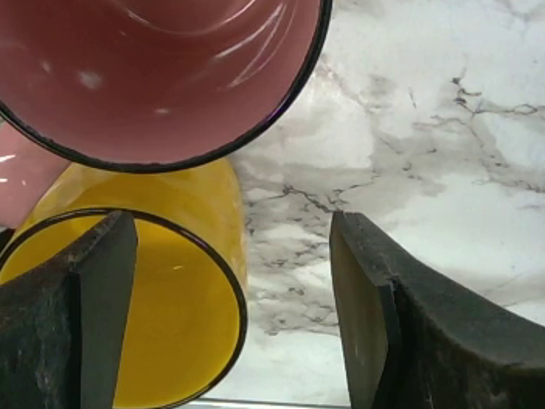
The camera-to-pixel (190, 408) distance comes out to 36.6 centimetres.
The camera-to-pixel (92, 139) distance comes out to 15.1 centimetres.
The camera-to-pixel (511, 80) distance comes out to 27.3 centimetres.
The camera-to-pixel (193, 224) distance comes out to 21.2 centimetres.
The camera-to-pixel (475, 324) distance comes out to 8.0 centimetres.
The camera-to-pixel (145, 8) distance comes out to 23.3 centimetres.
